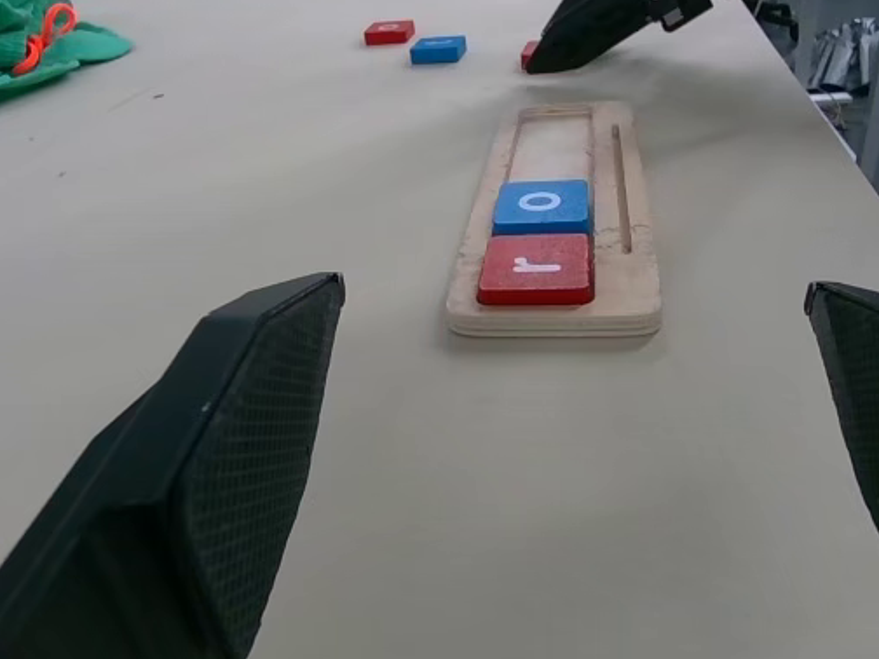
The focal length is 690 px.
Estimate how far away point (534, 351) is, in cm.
18.5
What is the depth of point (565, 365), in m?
0.181
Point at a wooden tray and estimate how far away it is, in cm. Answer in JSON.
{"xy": [639, 267], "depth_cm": 20.0}
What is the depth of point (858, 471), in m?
0.087
